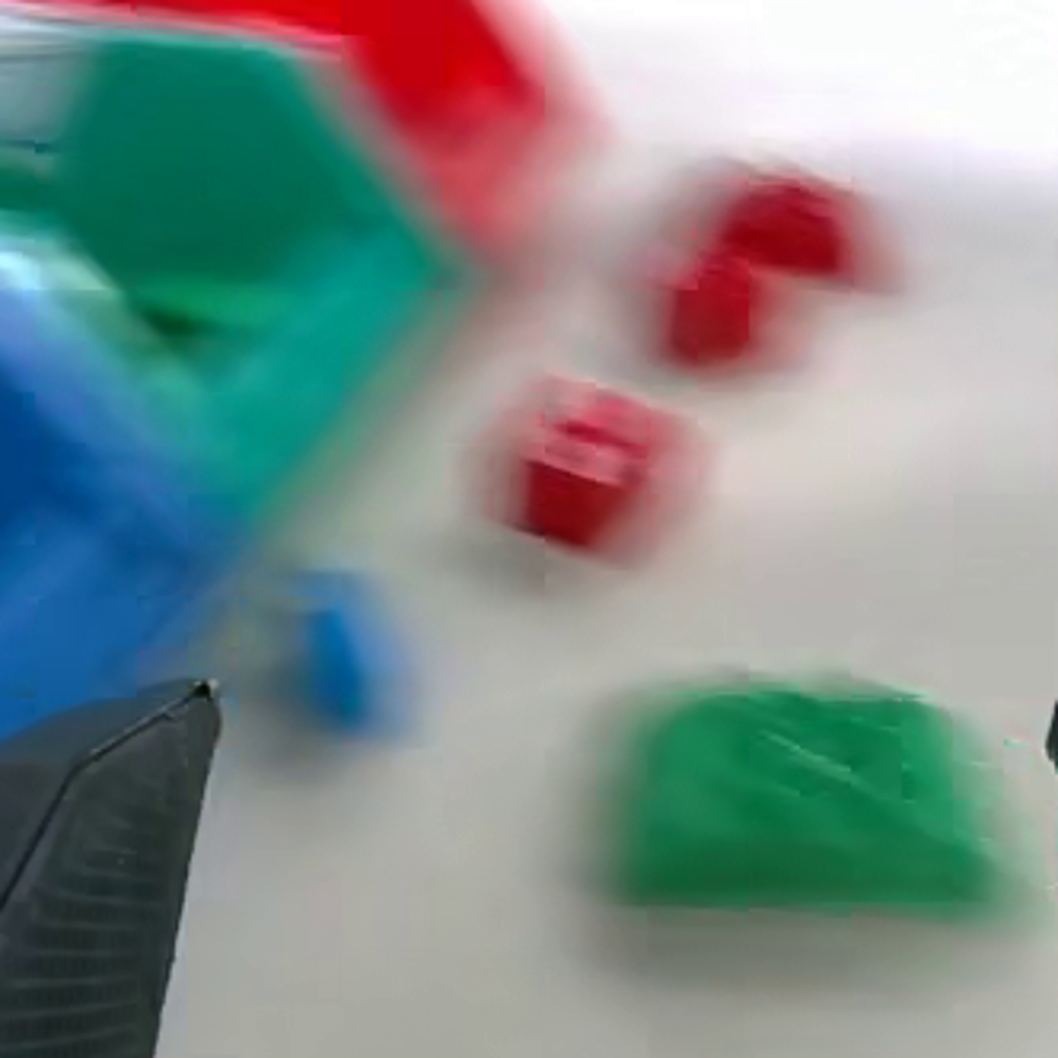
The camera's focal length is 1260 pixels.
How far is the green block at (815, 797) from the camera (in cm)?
19.8
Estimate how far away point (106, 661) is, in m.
0.189
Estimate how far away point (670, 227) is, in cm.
40.5
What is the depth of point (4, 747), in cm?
7.8
